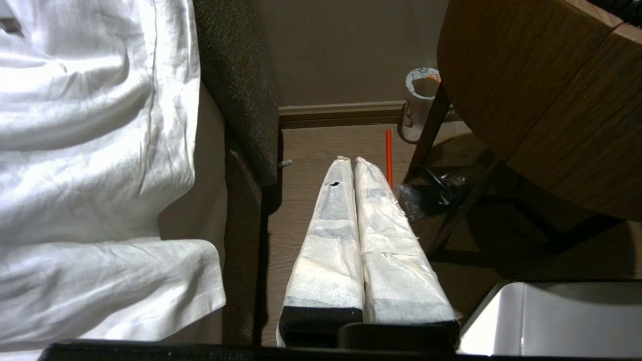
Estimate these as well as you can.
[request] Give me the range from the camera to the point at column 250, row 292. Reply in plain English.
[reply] The estimated depth of the point at column 250, row 292 from the camera is 23.2 inches.
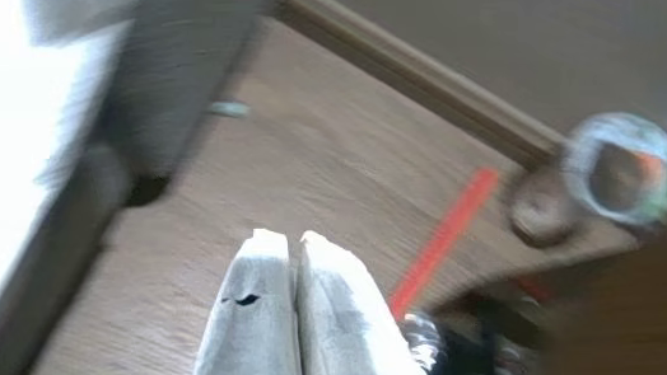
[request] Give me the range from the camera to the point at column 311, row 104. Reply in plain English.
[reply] The estimated depth of the point at column 311, row 104 from the camera is 38.2 inches.
